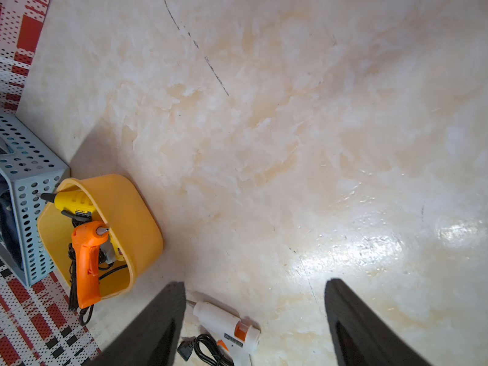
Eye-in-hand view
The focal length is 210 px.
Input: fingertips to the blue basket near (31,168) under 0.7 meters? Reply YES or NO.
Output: YES
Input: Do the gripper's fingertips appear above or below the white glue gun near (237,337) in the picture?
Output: above
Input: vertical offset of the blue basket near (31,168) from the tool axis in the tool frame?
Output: down by 0.048 meters
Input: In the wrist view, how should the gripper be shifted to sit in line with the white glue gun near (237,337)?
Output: left by 0.021 meters; down by 0.220 meters
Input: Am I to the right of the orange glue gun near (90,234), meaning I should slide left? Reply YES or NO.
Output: YES
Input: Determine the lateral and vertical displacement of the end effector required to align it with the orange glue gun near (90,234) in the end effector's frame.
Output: left by 0.207 meters; down by 0.086 meters
